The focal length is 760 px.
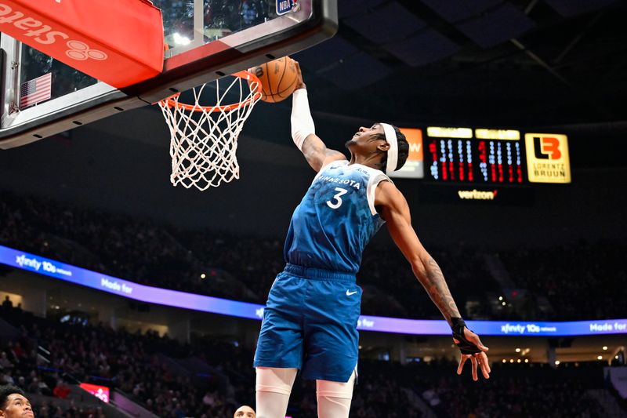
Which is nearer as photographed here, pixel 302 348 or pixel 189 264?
pixel 302 348

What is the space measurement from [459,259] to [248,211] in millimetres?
7118

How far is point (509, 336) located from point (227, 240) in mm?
9390

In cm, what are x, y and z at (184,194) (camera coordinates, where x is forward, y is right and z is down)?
(2302, -390, -45)

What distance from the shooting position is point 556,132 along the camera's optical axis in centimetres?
1939

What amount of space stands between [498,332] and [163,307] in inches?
392

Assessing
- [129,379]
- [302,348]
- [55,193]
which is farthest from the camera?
[55,193]

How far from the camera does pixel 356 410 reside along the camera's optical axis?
19.8 metres

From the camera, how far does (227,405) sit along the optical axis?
1772cm

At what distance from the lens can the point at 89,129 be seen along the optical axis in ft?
68.5

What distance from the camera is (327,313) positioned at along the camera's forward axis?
10.6 ft

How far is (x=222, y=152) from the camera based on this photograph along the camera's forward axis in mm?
5512

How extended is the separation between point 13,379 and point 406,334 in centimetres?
1473

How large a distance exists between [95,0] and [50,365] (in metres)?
12.7

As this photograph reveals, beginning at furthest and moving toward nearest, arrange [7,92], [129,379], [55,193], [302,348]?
1. [55,193]
2. [129,379]
3. [7,92]
4. [302,348]

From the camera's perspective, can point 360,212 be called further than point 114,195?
No

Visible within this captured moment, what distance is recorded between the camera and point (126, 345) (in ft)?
59.3

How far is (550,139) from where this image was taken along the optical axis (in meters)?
18.5

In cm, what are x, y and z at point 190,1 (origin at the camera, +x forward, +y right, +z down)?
(399, -65, -109)

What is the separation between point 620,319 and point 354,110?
34.2 ft

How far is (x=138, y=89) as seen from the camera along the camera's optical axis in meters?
3.91

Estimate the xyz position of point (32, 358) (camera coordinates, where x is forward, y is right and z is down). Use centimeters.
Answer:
(1440, -532, 283)

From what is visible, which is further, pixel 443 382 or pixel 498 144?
pixel 443 382
